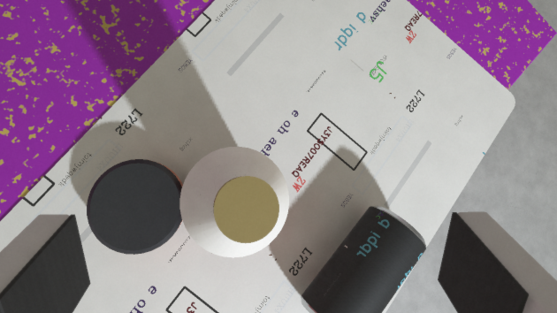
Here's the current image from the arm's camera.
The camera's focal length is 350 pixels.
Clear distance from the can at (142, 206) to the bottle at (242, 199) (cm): 0.4 cm
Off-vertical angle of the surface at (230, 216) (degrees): 90°
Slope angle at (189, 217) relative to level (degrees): 63°
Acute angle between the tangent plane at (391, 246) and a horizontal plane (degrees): 17°
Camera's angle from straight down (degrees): 12°
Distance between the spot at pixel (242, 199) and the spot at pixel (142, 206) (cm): 19.2 cm
